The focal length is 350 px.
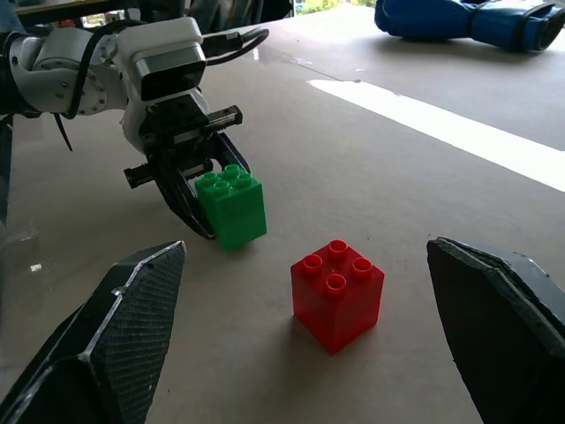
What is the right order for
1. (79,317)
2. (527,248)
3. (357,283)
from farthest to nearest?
(527,248) → (357,283) → (79,317)

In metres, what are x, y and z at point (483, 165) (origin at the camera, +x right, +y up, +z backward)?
(0.165, 0.037, -0.276)

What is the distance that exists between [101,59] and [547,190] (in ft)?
1.141

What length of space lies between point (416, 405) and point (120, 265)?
13.0 centimetres

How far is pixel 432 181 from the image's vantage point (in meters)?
0.265

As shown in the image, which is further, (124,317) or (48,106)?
(48,106)

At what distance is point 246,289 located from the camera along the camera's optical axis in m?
0.199

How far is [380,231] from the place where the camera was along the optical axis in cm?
22.7

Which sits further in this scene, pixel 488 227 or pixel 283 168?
pixel 283 168

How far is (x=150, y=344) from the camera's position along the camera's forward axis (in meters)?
0.076

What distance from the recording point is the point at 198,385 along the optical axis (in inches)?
6.15

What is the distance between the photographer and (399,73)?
460 millimetres

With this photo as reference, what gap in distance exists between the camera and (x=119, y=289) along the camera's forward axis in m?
0.069

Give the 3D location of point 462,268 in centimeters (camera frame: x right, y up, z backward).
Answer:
(4.3, -1.3, -8.0)

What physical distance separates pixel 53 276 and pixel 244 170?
139 mm

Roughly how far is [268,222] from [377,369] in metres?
0.120

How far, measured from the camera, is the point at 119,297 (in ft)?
0.221

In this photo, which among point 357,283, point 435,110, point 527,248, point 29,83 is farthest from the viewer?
point 435,110

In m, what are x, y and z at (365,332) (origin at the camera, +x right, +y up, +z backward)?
(0.044, -0.059, -0.172)

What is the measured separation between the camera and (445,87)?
411 millimetres

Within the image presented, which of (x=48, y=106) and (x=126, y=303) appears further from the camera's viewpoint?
(x=48, y=106)

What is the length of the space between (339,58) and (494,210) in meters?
0.384

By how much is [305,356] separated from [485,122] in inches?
11.61
